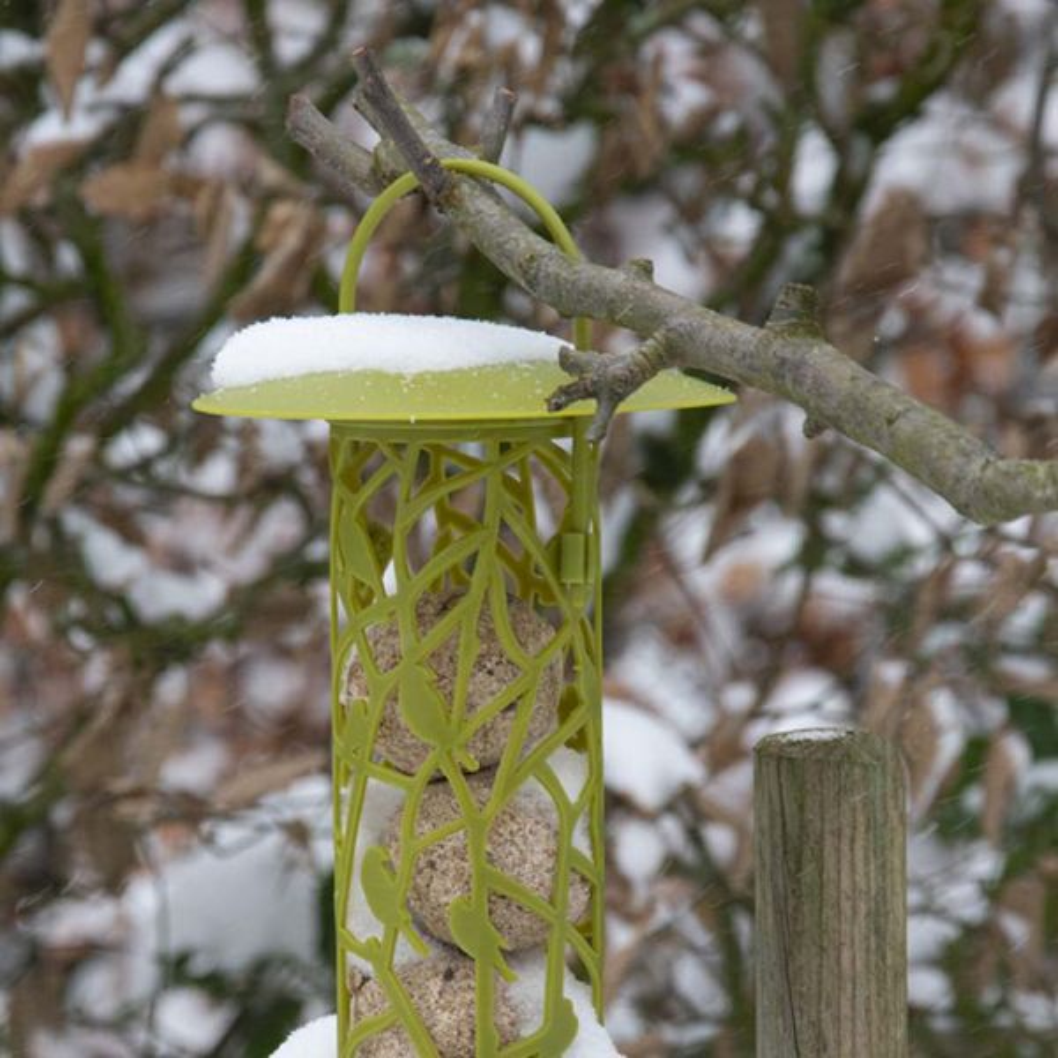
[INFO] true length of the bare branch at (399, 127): 1.9 inches
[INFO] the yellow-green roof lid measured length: 6.0 inches
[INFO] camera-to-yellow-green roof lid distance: 32.1 inches
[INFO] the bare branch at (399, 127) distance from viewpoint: 31.4 inches
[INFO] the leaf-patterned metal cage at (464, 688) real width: 3.2 inches
